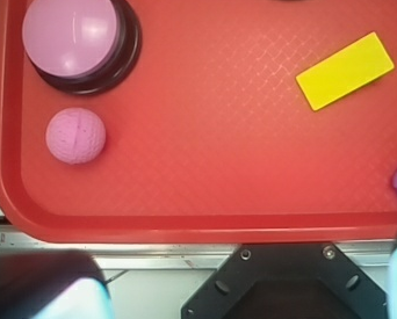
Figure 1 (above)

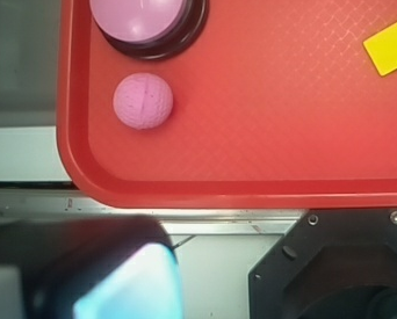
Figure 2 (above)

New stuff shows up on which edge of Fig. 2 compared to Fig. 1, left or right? Left
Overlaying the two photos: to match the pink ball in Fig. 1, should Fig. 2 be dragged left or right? Left
